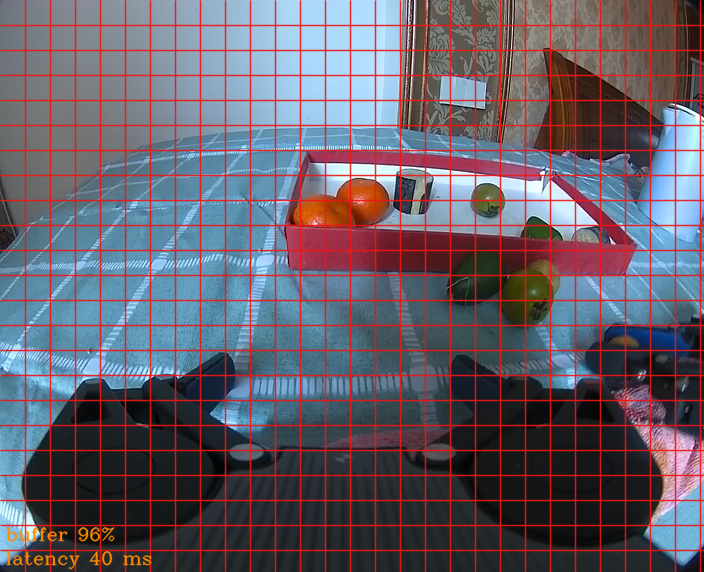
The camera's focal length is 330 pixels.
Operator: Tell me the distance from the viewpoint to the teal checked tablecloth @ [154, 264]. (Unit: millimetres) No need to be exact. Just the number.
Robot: 223
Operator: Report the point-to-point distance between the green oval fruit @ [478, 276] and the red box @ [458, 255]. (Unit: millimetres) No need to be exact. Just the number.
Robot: 29
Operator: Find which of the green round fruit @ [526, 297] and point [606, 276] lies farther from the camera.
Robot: point [606, 276]
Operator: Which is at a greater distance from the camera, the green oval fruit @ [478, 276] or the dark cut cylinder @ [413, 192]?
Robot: dark cut cylinder
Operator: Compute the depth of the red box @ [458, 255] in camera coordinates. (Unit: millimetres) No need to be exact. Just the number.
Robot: 209
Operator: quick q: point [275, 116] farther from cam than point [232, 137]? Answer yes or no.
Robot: yes
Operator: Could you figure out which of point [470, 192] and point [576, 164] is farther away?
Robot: point [576, 164]
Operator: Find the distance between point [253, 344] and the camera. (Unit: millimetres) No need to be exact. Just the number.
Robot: 166
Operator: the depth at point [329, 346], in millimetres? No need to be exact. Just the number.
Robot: 168
